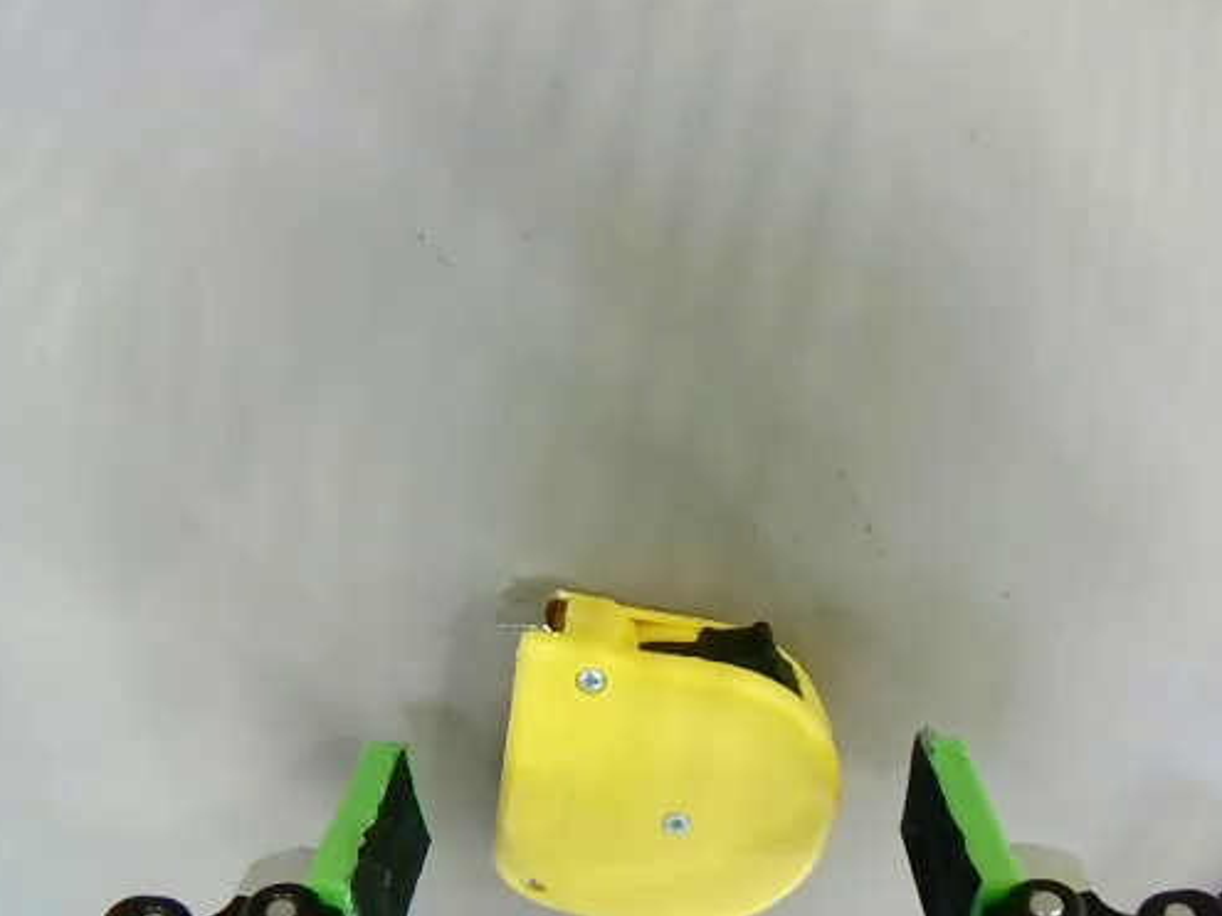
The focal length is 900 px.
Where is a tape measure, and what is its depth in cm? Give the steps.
Pixel: (662, 781)
Edges: (503, 755), (836, 763)
Size in pixels = √((836 - 503)² + (763 - 755)²) = 333 px
Actual size ≈ 5.2 cm
Depth = focal length × actual size / size in pixels = 900 × 5.2 / 333 = 14.1 cm
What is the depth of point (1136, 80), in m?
0.121
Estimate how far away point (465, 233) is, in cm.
13.0
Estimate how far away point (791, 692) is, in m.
0.136
